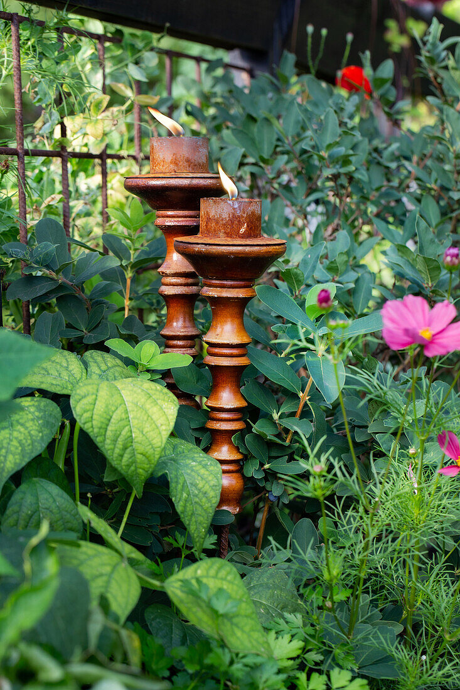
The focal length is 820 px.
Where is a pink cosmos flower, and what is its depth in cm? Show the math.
Pixel: (450, 452)
Endpoints: (447, 431), (452, 476)
Size in the image = sqrt((452 - 447)^2 + (476 - 431)^2) = 45 px
Real size: about 5.4 cm
Depth = focal length * real size / size in the image = 820 * 5.4 / 45 = 98.4 cm
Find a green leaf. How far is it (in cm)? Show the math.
Pixel: (127, 423)
Endpoints: (91, 380), (156, 463)
Size in the image = sqrt((156 - 91)^2 + (463 - 380)^2) = 105 px
Real size: about 11.6 cm
Depth = focal length * real size / size in the image = 820 * 11.6 / 105 = 90.6 cm
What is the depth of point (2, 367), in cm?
77.2
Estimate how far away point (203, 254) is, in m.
0.995
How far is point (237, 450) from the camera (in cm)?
110.6
